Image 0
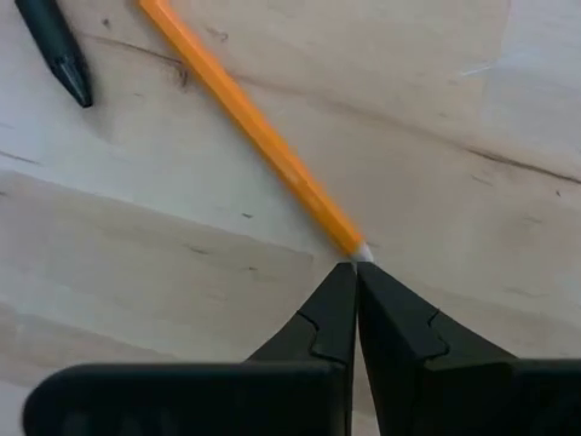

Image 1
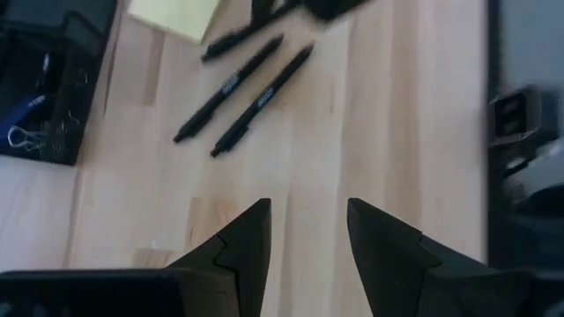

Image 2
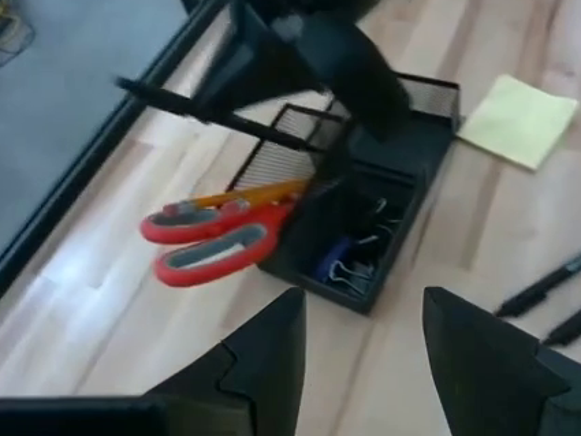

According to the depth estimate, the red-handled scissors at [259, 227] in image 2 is 27.0 centimeters from the camera.
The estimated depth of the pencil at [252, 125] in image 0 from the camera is 11.4 centimeters.
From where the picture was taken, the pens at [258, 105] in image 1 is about 26.3 centimeters away.
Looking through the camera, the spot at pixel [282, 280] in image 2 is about 37.7 centimeters away.
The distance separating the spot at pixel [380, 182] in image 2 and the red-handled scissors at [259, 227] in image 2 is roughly 13.5 centimeters.
